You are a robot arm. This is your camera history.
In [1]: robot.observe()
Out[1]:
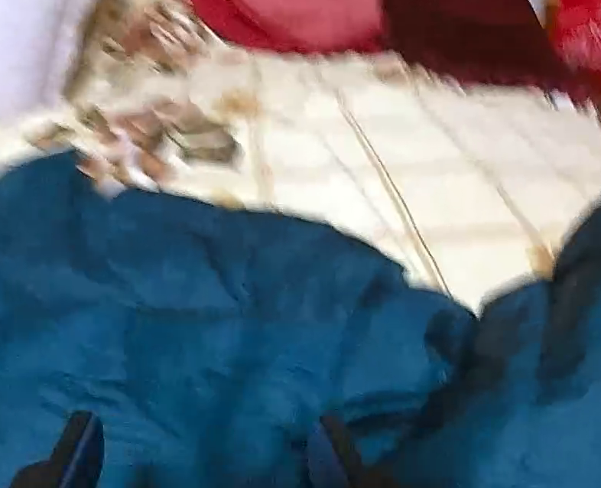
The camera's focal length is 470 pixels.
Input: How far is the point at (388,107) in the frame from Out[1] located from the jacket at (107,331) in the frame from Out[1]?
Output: around 43 cm
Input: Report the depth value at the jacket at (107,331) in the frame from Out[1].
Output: around 18 cm
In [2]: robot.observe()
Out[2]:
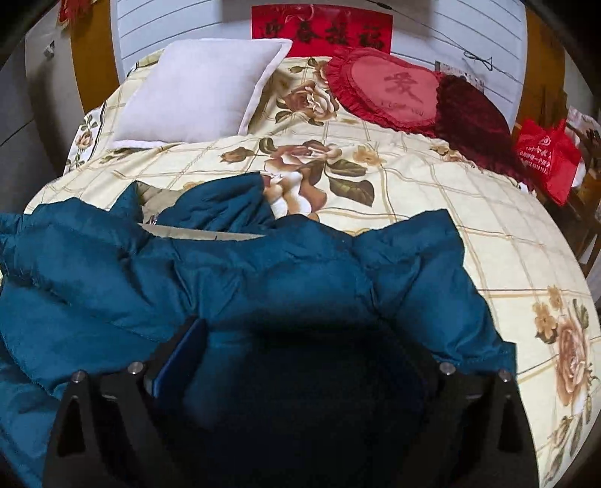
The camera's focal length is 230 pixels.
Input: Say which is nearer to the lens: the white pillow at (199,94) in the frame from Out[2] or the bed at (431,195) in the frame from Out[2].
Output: the bed
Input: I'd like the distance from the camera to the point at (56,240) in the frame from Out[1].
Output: around 25 cm
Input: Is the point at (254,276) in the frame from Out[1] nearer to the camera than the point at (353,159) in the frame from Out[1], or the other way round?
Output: the point at (254,276) in the frame from Out[1]
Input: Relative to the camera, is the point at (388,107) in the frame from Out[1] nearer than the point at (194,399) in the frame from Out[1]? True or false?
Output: false
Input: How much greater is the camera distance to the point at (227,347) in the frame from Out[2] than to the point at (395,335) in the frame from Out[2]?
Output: around 2 cm
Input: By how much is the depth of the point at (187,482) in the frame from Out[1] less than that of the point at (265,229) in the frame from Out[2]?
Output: 4 cm
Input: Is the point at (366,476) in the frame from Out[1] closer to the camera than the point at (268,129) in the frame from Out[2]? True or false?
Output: true
